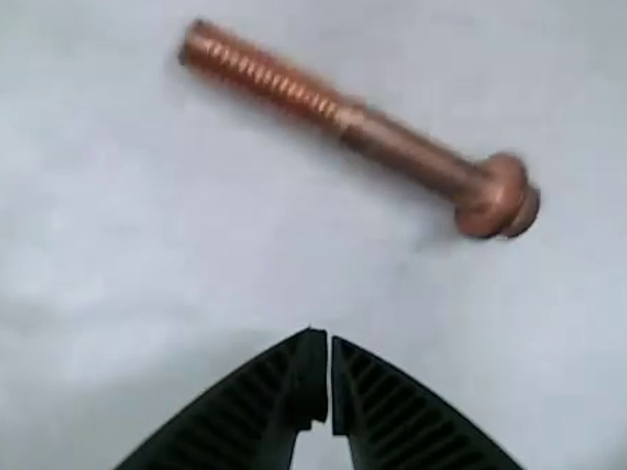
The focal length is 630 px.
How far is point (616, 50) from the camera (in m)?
0.152
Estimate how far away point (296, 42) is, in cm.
12.7
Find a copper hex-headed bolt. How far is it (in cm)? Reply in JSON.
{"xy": [494, 198], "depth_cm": 15.4}
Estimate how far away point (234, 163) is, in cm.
13.5
